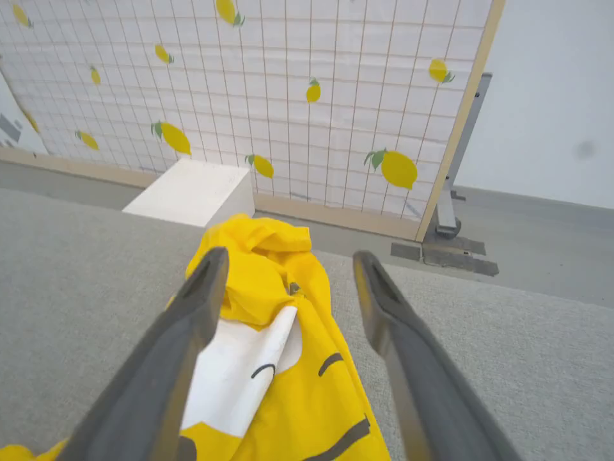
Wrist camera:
Q: What depth would a depth sensor at the camera report for the white box at pixel x=189, y=192 in centimeters? Number only.
A: 74.3
Q: the depth at pixel x=132, y=98 in centimeters? Number only.
A: 77.0
Q: In this picture, how far from the camera is the garment at pixel x=279, y=383 in centimeters? Number only.
A: 19.2
Q: Which is further off, pixel x=405, y=28 or pixel x=531, y=435?
A: pixel x=405, y=28
Q: Identify the one closer to the camera: pixel x=267, y=268 or pixel x=380, y=446.
A: pixel x=380, y=446
